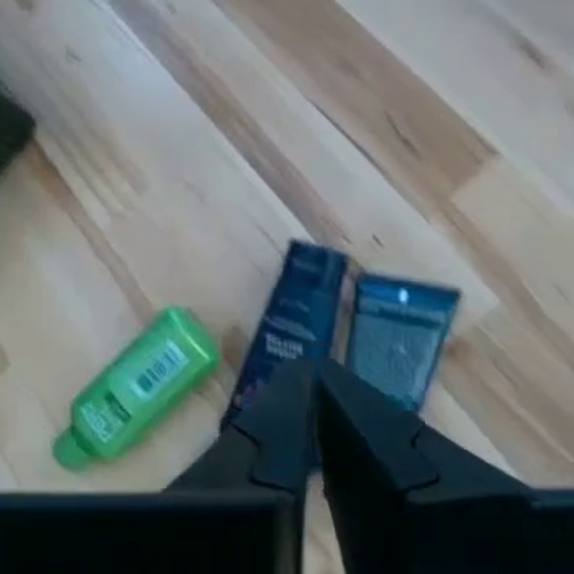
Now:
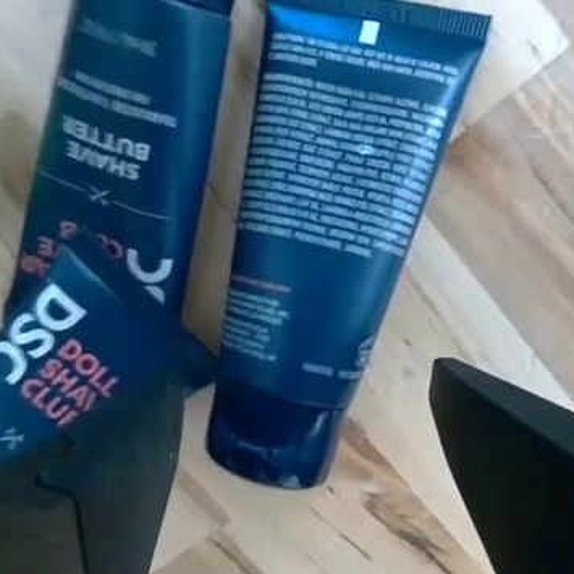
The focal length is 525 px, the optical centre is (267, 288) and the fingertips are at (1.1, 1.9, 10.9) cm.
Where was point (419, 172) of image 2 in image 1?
[428, 360]
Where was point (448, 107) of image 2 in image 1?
[441, 329]
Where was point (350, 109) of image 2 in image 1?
[393, 330]
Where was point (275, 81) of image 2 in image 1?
[360, 318]
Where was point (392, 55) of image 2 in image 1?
[412, 307]
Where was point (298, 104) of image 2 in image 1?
[370, 328]
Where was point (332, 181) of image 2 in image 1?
[386, 363]
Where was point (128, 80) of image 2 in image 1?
[296, 319]
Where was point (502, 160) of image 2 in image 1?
[474, 356]
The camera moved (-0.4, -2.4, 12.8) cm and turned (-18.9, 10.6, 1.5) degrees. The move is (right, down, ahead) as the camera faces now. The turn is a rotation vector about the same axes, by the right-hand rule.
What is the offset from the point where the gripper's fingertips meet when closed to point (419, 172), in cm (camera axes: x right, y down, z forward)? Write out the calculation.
Same point in image 1: (428, 360)
Lens distortion: small
Corrected for the turn = (428, 360) rotated by (18.9, -10.6, -1.5) degrees = (326, 182)
Disparity in x = 326 − 419 = -93 px
Pixels from centre = 326 − 267 = 59 px
Depth = (focal length × move right − pixels from centre × move ahead) / disparity = (525 × (-0.4) − 59 × 12.8) / (-93) = (-210 − 755.2) / (-93) = -965.2 / (-93) = 10.4 cm
Right of the camera = (x − centre x) × depth / focal length = (419 − 267) × 10.4 / 525 = 3.0 cm
Down from the camera = (y − centre y) × depth / focal length = (172 − 288) × 10.4 / 525 = -2.3 cm
Offset = (right, down, depth) − fingertips = (3.0, -2.3, 10.4) − (1.1, 1.9, 10.9) = (1.9, -4.2, -0.5) cm
Between the fingers? no
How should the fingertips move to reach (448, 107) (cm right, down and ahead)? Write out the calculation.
Same point in image 1: (441, 329)
Lens distortion: small
Corrected for the turn = (441, 329) rotated by (18.9, -10.6, -1.5) degrees = (340, 151)
Disparity in x = 340 − 448 = -108 px
Pixels from centre = 340 − 267 = 73 px
Depth = (focal length × move right − pixels from centre × move ahead) / disparity = (525 × (-0.4) − 73 × 12.8) / (-108) = (-210 − 934.4) / (-108) = -1144.4 / (-108) = 10.6 cm
Right of the camera = (x − centre x) × depth / focal length = (448 − 267) × 10.6 / 525 = 3.7 cm
Down from the camera = (y − centre y) × depth / focal length = (107 − 288) × 10.6 / 525 = -3.7 cm
Offset = (right, down, depth) − fingertips = (3.7, -3.7, 10.6) − (1.1, 1.9, 10.9) = (2.6, -5.6, -0.3) cm
Between the fingers? no
